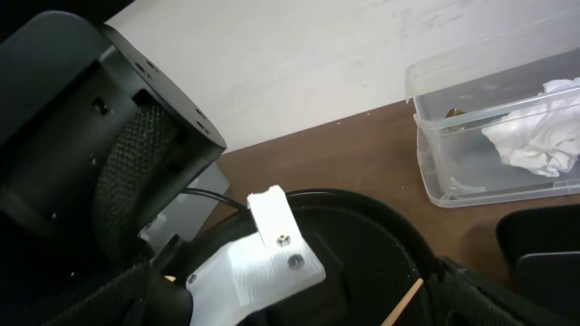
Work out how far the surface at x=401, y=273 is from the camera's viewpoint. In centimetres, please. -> about 26.6 centimeters
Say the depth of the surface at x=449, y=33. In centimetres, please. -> about 48.9 centimeters
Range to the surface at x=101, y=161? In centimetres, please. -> about 9.1 centimeters
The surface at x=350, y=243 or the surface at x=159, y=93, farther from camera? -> the surface at x=350, y=243
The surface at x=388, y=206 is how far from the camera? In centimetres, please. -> about 35.4 centimeters
